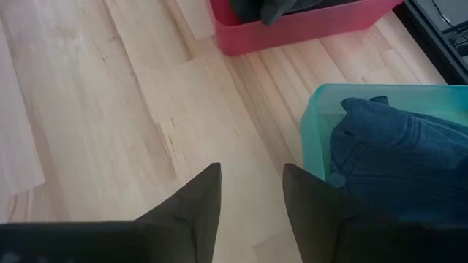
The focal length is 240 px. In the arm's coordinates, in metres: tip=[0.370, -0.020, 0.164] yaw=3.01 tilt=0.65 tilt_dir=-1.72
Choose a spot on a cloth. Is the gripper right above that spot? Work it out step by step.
Cloth: pixel (398, 149)
Where the gripper would land: (239, 191)
Gap right in the picture ≈ 0.127 m
Gap up in the picture ≈ 0.030 m
Picture right, in the arm's axes = (cos(yaw), sin(yaw)) = (cos(3.01), sin(3.01)) = (-0.991, 0.131)
Picture up, in the arm's axes = (-sin(yaw), cos(yaw)) = (-0.131, -0.991)
Move = gap right × picture right + gap up × picture up = 0.127 × (-0.991, 0.131) + 0.030 × (-0.131, -0.991) = (-0.130, -0.013) m
New position = tip + move = (0.370, -0.020) + (-0.130, -0.013) = (0.240, -0.033) m
Length of the move = √((-0.130)² + (-0.013)²) = 0.131 m
Lined up (within 0.02 m)? 0.131 ≥ 0.02, so no
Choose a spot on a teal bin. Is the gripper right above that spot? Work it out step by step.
Teal bin: pixel (439, 101)
Where the gripper would land: (239, 191)
Gap right in the picture ≈ 0.238 m
Gap up in the picture ≈ 0.104 m
Picture right, in the arm's axes = (cos(yaw), sin(yaw)) = (cos(3.01), sin(3.01)) = (-0.991, 0.131)
Picture up, in the arm's axes = (-sin(yaw), cos(yaw)) = (-0.131, -0.991)
Move = gap right × picture right + gap up × picture up = 0.238 × (-0.991, 0.131) + 0.104 × (-0.131, -0.991) = (-0.249, -0.072) m
New position = tip + move = (0.370, -0.020) + (-0.249, -0.072) = (0.121, -0.092) m
Length of the move = √((-0.249)² + (-0.072)²) = 0.259 m
Lined up (within 0.02 m)? 0.259 ≥ 0.02, so no
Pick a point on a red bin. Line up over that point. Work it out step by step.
Red bin: pixel (243, 39)
Where the gripper would land: (239, 191)
Gap right in the picture ≈ 0.003 m
Gap up in the picture ≈ 0.177 m
Picture right, in the arm's axes = (cos(yaw), sin(yaw)) = (cos(3.01), sin(3.01)) = (-0.991, 0.131)
Picture up, in the arm's axes = (-sin(yaw), cos(yaw)) = (-0.131, -0.991)
Move = gap right × picture right + gap up × picture up = 0.003 × (-0.991, 0.131) + 0.177 × (-0.131, -0.991) = (-0.026, -0.175) m
New position = tip + move = (0.370, -0.020) + (-0.026, -0.175) = (0.344, -0.195) m
Length of the move = √((-0.026)² + (-0.175)²) = 0.177 m
Lined up before the move (within 0.02 m)? 0.177 ≥ 0.02, so no
